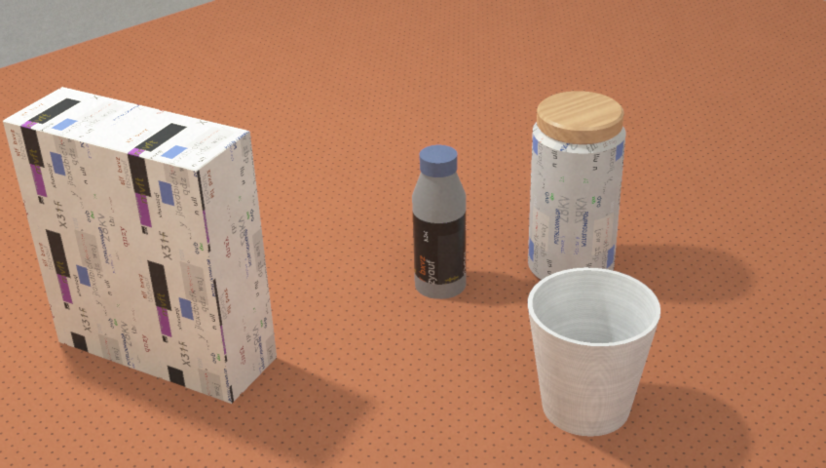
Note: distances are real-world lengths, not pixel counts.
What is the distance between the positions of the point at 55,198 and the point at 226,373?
0.18 meters

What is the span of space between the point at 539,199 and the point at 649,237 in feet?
0.49

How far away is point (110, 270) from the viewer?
80.7 cm

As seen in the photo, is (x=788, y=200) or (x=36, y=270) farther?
(x=788, y=200)

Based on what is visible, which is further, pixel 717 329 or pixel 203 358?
pixel 717 329

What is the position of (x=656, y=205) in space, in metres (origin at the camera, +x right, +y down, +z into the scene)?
(0.229, -0.027, 1.040)

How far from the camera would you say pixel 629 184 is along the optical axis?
1.07m

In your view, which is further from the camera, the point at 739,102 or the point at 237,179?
the point at 739,102

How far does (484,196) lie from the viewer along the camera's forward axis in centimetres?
106.1

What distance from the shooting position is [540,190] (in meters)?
0.89

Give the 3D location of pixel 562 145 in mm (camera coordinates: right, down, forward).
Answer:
(116, -68, 857)

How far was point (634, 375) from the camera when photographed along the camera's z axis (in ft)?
2.47

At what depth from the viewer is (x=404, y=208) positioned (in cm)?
104.7

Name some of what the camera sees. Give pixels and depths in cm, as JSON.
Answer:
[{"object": "box", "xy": [147, 238], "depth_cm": 76.9}, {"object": "bottle", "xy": [439, 225], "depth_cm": 88.4}]

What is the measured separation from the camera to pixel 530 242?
934 millimetres

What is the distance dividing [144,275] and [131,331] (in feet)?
0.21

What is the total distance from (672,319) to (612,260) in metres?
0.07

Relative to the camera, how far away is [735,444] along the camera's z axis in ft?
2.53
